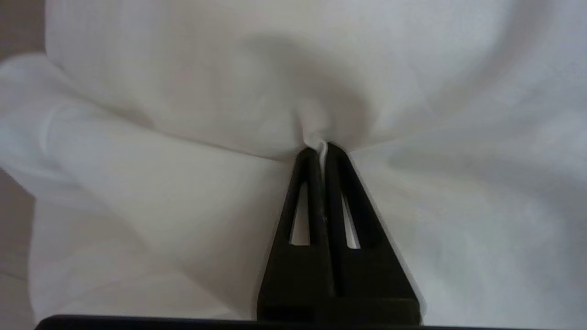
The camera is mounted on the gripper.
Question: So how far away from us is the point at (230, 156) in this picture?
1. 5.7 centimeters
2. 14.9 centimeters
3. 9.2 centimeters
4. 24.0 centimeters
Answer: 2.

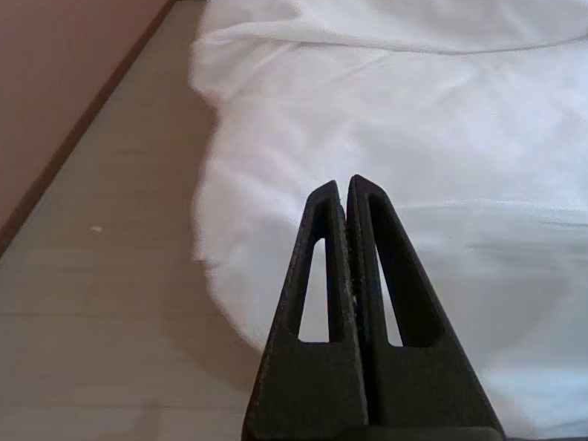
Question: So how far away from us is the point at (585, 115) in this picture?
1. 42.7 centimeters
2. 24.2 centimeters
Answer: 1.

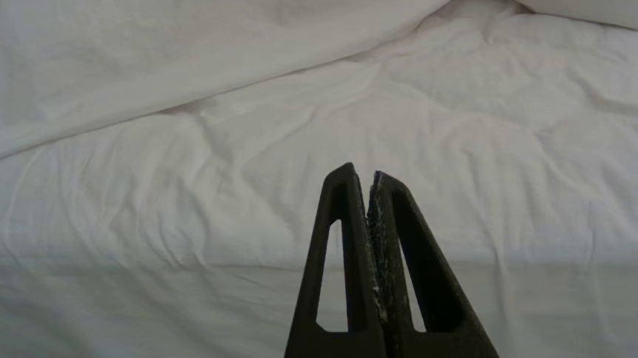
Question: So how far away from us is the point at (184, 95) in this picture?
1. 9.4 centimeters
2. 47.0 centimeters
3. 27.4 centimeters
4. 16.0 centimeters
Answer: 2.

